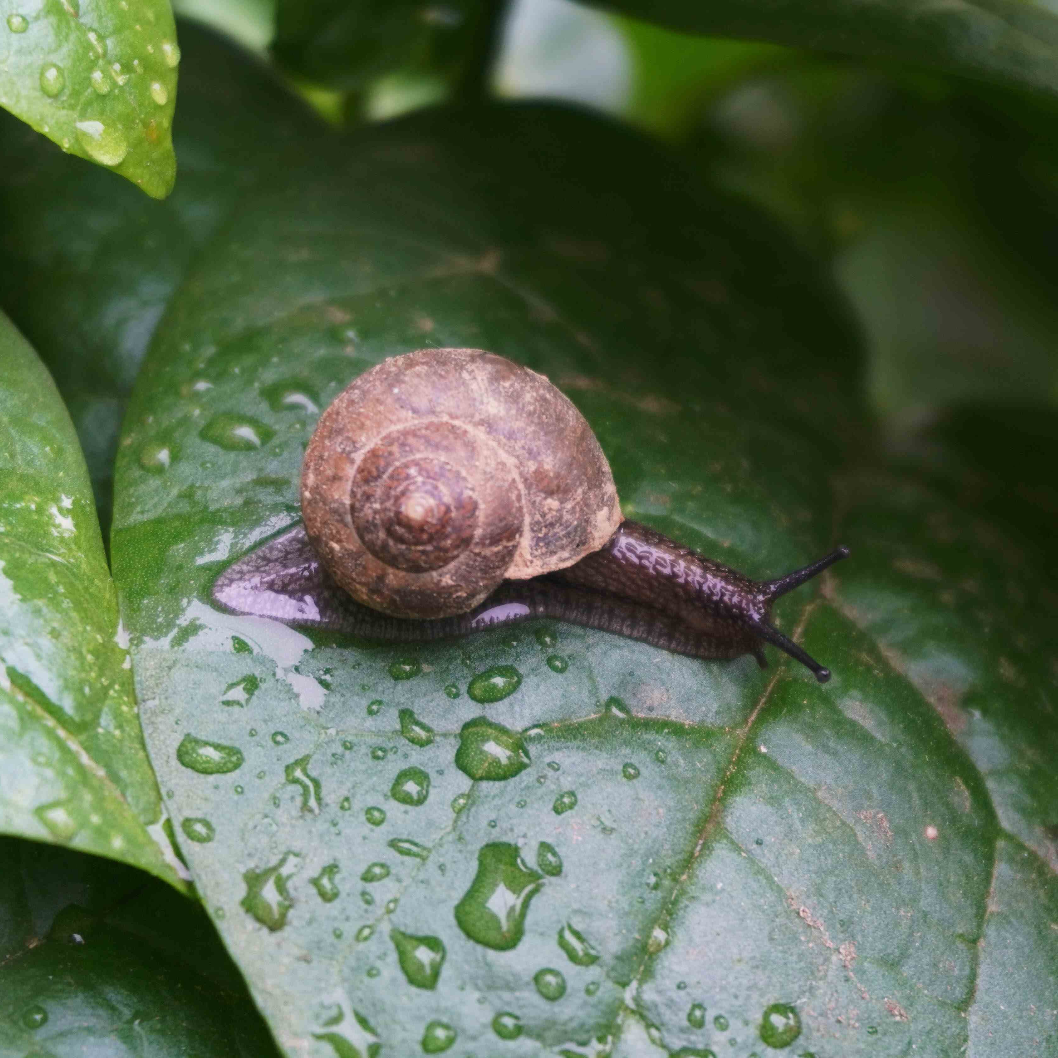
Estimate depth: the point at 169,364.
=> 102 mm
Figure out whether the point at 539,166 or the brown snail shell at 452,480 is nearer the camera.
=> the brown snail shell at 452,480
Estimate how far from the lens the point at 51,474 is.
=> 93 mm
